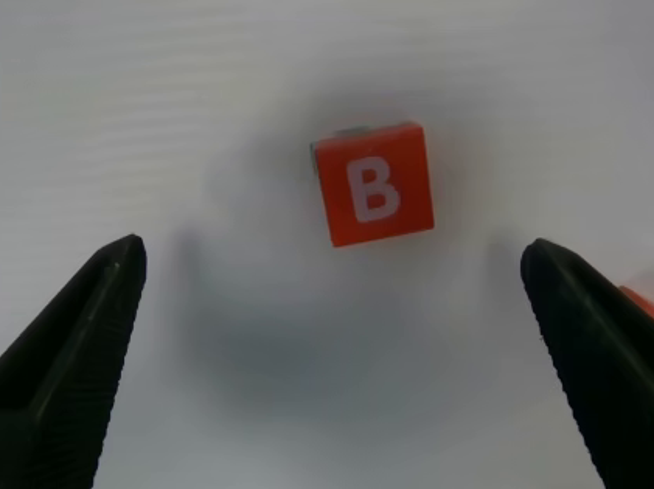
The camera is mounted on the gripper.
How wide is the block at pixel column 370, row 162 where the fingers would close on it? Write numbers in words.
=> Three centimetres
